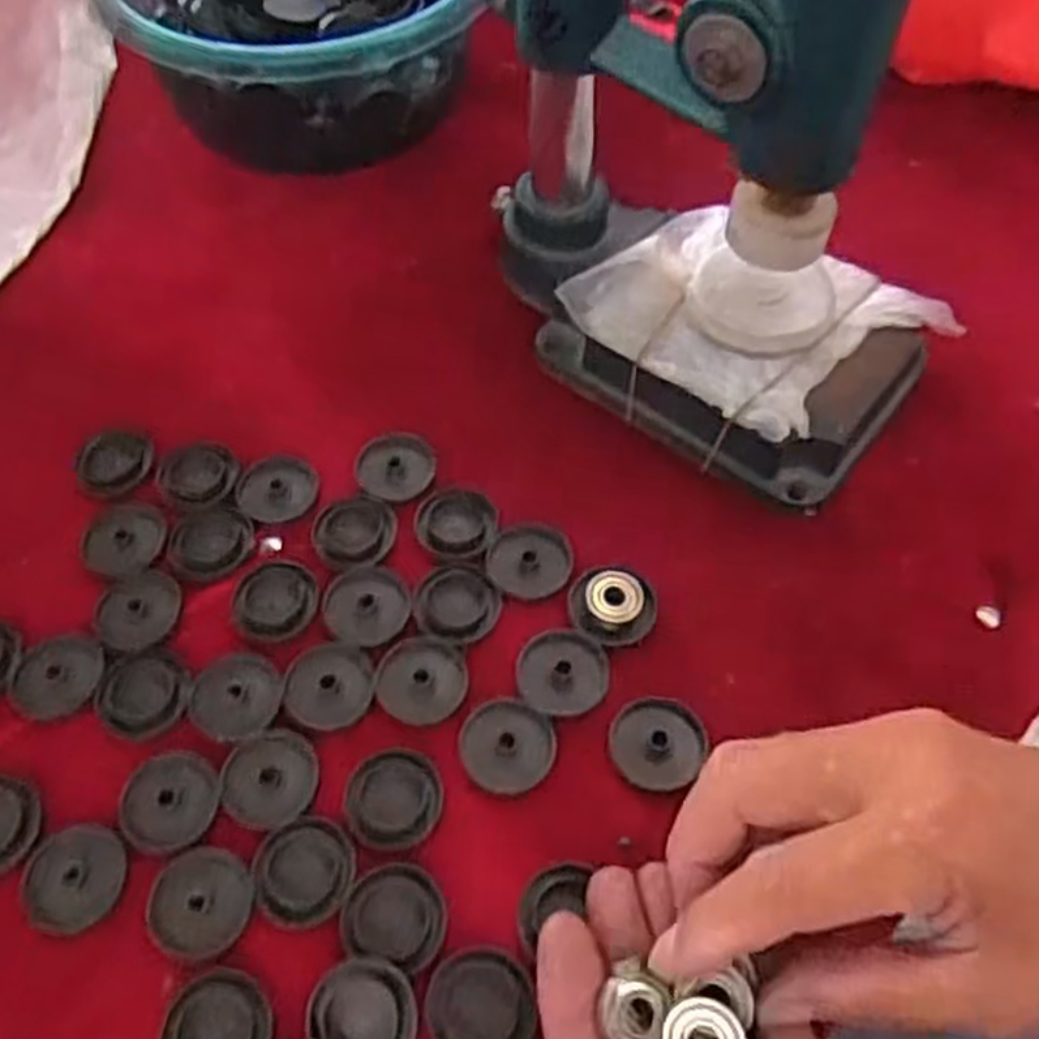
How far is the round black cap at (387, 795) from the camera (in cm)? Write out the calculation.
Edges: (393, 750), (393, 852)
True span ≈ 3.5 cm
Span in pixels = 852 - 750 = 102 px
Focal length ≈ 1010 px
Distance = focal length * true span / span in pixels = 1010 * 3.5 / 102 = 34.7 cm
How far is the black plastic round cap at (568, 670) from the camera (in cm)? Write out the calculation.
Edges: (514, 675), (610, 675)
True span ≈ 3.5 cm
Span in pixels = 610 - 514 = 96 px
Distance = focal length * true span / span in pixels = 1010 * 3.5 / 96 = 36.8 cm
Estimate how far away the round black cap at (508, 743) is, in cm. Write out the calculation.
Edges: (458, 749), (558, 749)
True span ≈ 3.5 cm
Span in pixels = 558 - 458 = 100 px
Distance = focal length * true span / span in pixels = 1010 * 3.5 / 100 = 35.4 cm
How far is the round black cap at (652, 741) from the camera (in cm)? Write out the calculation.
Edges: (607, 747), (708, 747)
True span ≈ 3.5 cm
Span in pixels = 708 - 607 = 101 px
Distance = focal length * true span / span in pixels = 1010 * 3.5 / 101 = 35.0 cm
